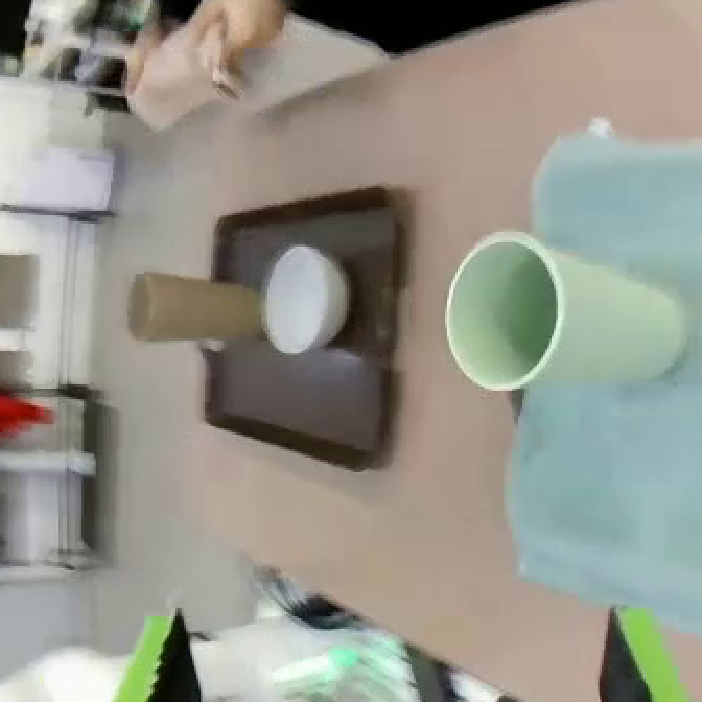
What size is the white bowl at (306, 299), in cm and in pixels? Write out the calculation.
Real size ≈ 10.6 cm
Opposite edges: (307, 247), (307, 349)
Size in pixels = 349 - 247 = 102 px
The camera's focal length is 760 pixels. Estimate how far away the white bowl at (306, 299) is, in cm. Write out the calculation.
Distance from the camera = focal length · real size / size in pixels = 760 · 10.6 / 102 = 79.0 cm
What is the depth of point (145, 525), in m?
3.40
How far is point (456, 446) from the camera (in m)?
0.68
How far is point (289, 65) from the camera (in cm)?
247.2
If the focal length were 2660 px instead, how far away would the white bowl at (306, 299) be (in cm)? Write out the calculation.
Distance from the camera = focal length · real size / size in pixels = 2660 · 10.6 / 102 = 276.4 cm
